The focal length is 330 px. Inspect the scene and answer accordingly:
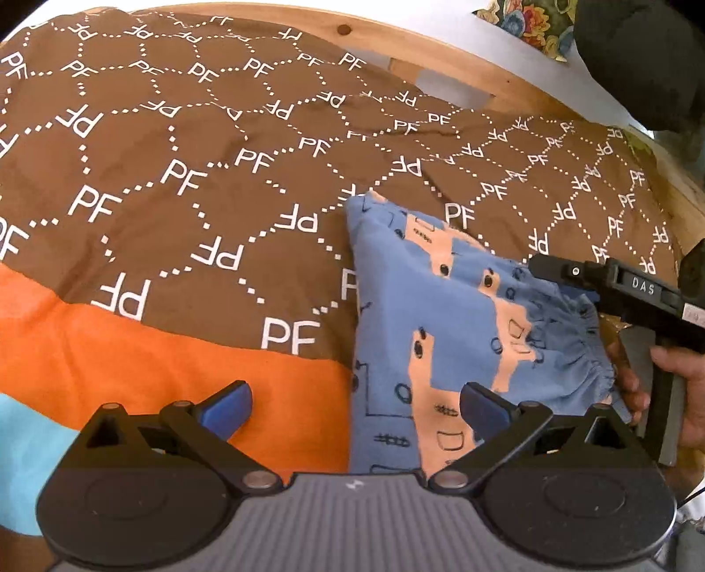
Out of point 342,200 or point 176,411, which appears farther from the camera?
point 342,200

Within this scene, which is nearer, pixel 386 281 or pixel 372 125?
pixel 386 281

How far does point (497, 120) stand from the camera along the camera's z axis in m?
0.427

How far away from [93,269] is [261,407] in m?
0.134

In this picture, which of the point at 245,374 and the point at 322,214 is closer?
the point at 245,374

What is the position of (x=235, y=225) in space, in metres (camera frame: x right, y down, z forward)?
(-0.088, -0.057, 0.224)

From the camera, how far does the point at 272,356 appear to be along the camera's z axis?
0.575 feet

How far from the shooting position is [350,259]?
24.1cm

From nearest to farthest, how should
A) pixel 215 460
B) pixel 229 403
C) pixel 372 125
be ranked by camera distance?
pixel 215 460, pixel 229 403, pixel 372 125

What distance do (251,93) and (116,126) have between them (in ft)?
0.594

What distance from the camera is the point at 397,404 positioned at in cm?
14.3

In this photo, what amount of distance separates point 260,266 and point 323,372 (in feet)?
0.280

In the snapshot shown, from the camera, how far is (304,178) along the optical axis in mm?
280

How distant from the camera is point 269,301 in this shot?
0.198m

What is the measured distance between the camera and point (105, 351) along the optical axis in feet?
0.434

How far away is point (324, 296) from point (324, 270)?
2.2cm

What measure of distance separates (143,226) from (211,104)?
14.7 cm

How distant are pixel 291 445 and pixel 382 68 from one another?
0.503 metres

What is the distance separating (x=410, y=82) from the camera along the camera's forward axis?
43.4 centimetres

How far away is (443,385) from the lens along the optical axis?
16.0cm

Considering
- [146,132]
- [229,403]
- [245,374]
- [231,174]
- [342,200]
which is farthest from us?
[342,200]

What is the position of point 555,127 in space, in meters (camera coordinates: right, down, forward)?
(0.347, -0.304, 0.429)

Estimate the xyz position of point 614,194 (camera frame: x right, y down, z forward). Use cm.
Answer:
(38.9, -16.3, 35.4)
